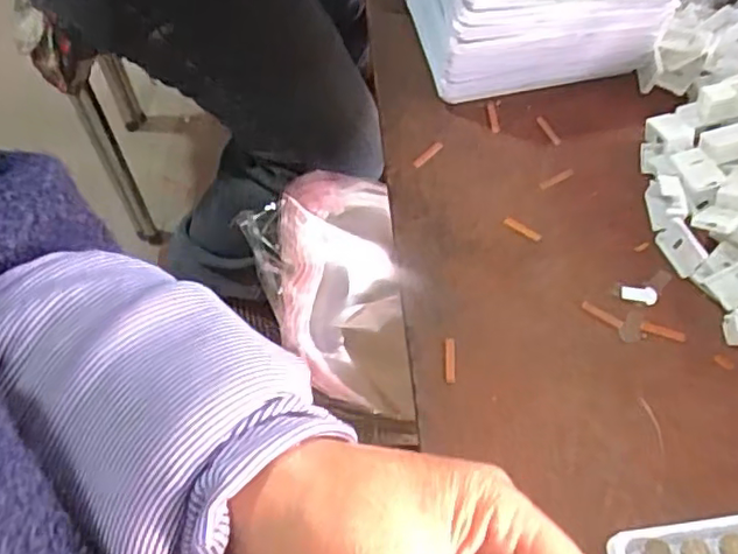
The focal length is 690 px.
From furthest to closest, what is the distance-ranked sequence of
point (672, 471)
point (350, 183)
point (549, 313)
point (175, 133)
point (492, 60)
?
point (175, 133), point (350, 183), point (492, 60), point (549, 313), point (672, 471)

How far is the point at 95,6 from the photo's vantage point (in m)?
0.73

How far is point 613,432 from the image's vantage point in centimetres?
32.0

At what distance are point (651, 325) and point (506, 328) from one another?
7.2cm

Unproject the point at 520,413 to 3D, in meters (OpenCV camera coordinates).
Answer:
(0.072, 0.065, 0.325)

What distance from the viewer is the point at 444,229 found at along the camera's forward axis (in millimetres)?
378

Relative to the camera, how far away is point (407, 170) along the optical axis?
1.293ft

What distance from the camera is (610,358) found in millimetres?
338

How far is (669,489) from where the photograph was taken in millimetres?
300

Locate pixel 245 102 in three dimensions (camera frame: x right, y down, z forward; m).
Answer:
(-0.144, -0.205, 0.820)

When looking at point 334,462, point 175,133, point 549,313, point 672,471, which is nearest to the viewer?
point 334,462

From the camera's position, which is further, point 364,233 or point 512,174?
point 364,233

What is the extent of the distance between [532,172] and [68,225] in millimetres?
246

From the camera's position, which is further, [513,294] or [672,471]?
[513,294]

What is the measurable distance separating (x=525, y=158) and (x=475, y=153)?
29 mm

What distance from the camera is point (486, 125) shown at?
1.337 feet

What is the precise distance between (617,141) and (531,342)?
0.467 ft

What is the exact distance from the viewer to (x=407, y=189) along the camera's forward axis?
389 mm

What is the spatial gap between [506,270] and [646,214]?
0.09 meters

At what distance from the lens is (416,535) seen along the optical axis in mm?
214

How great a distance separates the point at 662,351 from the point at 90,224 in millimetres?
284

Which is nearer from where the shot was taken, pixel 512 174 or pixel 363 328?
pixel 512 174

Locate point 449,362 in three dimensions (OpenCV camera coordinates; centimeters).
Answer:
(4.0, 4.2, 33.9)
